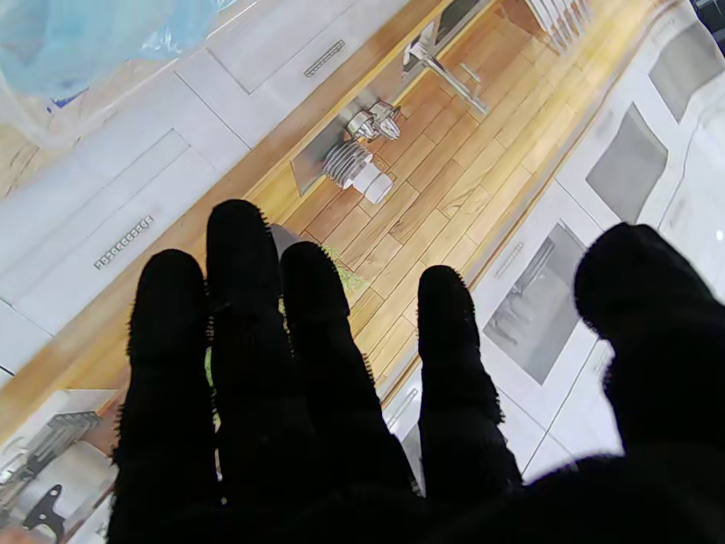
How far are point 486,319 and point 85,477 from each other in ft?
1.69

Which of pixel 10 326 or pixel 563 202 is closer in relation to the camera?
pixel 10 326

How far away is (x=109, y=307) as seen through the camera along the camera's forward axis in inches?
17.88

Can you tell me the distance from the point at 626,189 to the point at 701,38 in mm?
431

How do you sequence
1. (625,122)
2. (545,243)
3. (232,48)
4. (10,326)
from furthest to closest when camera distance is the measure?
(625,122)
(545,243)
(232,48)
(10,326)

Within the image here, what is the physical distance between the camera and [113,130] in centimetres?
45.1

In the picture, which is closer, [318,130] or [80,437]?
[80,437]

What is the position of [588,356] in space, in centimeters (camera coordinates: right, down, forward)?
(34.1, 12.7, 62.7)

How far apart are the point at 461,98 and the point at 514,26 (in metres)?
0.17

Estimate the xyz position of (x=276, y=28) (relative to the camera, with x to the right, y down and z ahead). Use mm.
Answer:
(-115, -323, 542)

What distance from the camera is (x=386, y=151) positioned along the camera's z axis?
1.891 ft

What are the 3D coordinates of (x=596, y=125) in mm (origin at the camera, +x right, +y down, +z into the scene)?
(395, -249, 702)

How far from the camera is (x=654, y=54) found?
2.613 feet

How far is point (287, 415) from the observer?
80mm

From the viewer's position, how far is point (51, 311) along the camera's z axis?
42.9 cm

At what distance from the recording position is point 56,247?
429 millimetres

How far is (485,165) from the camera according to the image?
615mm

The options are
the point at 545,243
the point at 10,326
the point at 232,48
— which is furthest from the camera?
the point at 545,243

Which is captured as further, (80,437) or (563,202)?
(563,202)

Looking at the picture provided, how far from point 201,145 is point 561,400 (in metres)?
0.60

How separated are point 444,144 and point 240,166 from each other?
0.953 ft

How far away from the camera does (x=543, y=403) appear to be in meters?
0.59

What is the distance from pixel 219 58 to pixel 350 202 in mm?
239
